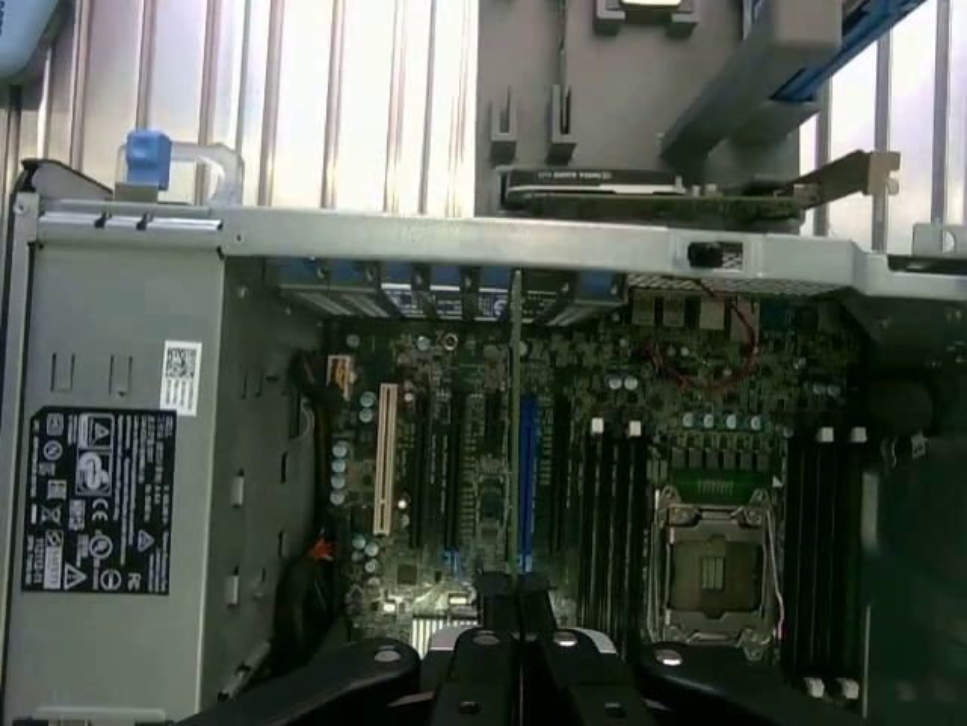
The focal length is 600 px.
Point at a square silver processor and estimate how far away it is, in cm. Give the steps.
Pixel: (710, 586)
Edge pixels: (651, 569), (772, 574)
Size in pixels = √((772 − 651)² + (574 − 569)²) = 121 px
True size ≈ 7.3 cm
Depth = focal length × true size ÷ size in pixels = 600 × 7.3 ÷ 121 = 36.2 cm
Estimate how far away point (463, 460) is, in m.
0.35
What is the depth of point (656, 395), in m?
0.36
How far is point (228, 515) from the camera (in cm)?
22.4
